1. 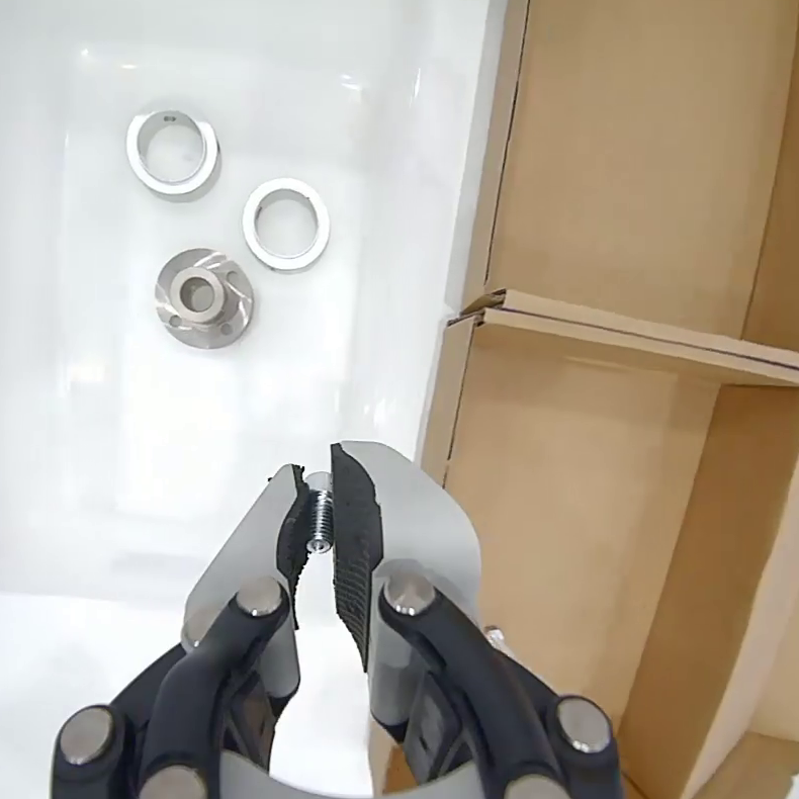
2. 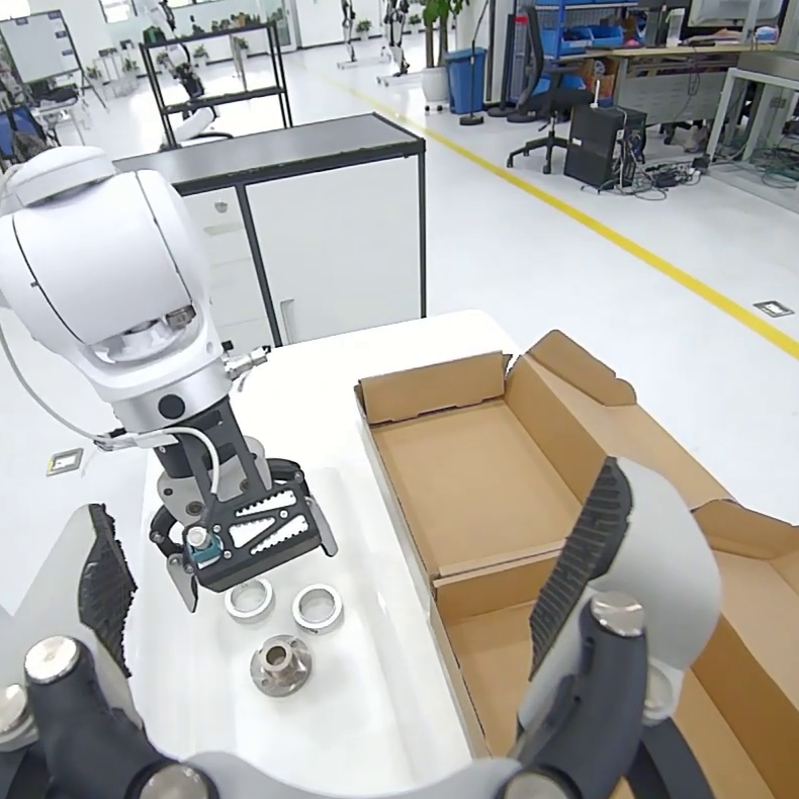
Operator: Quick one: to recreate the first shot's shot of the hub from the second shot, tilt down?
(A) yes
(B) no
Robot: A
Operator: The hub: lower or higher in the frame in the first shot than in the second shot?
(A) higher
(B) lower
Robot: A
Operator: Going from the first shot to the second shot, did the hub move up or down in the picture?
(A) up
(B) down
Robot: B
